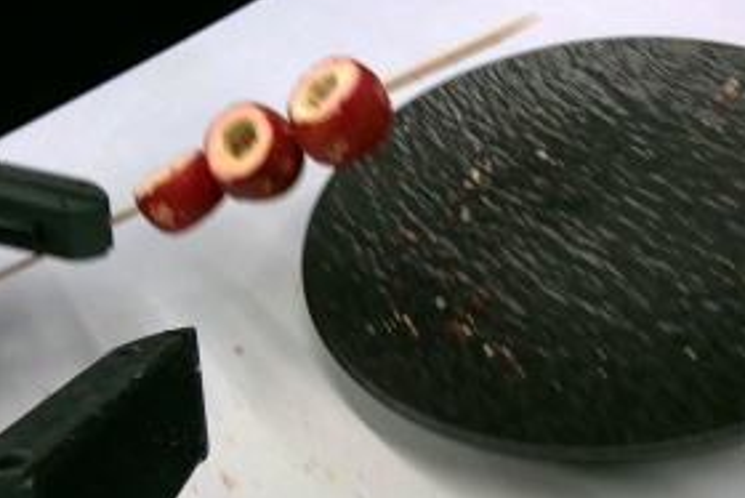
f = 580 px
The distance from the red cored fruit located at (341, 113) to the skewer located at (450, 57) is 205 millimetres.
The real-world width of the red cored fruit located at (341, 113) is close to 29 millimetres.
Comparing the dark speckled plate and the skewer located at (450, 57), the more distant object is the skewer.
Relative to the camera, the red cored fruit located at (341, 113) sits at a depth of 162 millimetres.
